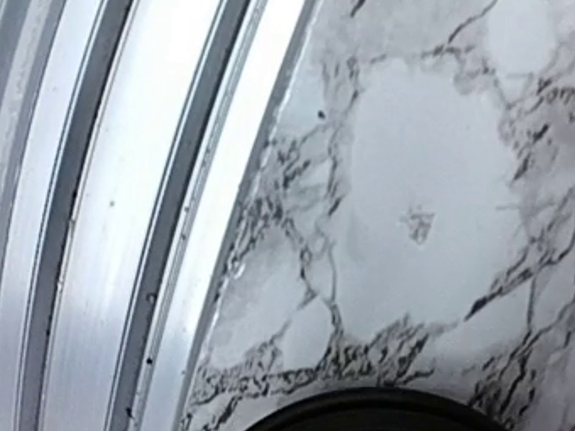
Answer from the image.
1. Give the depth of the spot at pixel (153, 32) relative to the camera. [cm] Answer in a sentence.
From the look of it, the spot at pixel (153, 32) is 12.5 centimeters from the camera.
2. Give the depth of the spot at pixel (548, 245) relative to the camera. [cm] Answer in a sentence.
From the look of it, the spot at pixel (548, 245) is 11.0 centimeters from the camera.
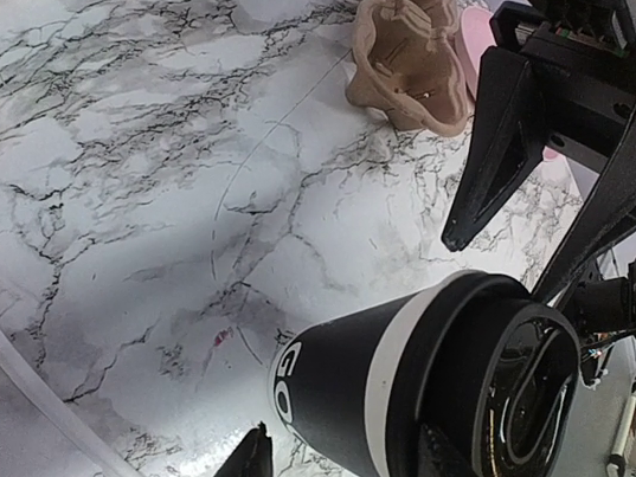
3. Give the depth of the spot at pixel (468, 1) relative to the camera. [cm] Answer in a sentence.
From the look of it, the spot at pixel (468, 1) is 43.9 centimeters from the camera.
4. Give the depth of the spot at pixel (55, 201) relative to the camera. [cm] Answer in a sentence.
From the look of it, the spot at pixel (55, 201) is 15.7 centimeters from the camera.
